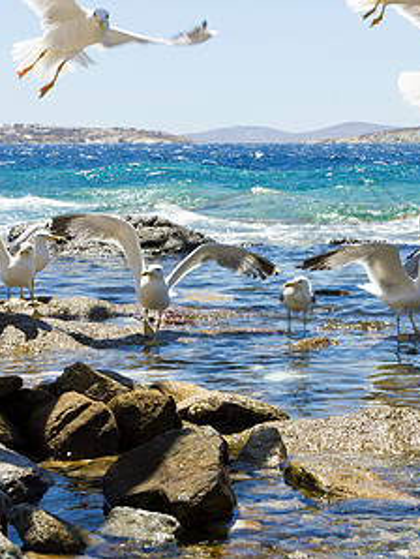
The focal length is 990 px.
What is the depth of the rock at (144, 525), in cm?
478.1
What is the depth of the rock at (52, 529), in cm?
446.5
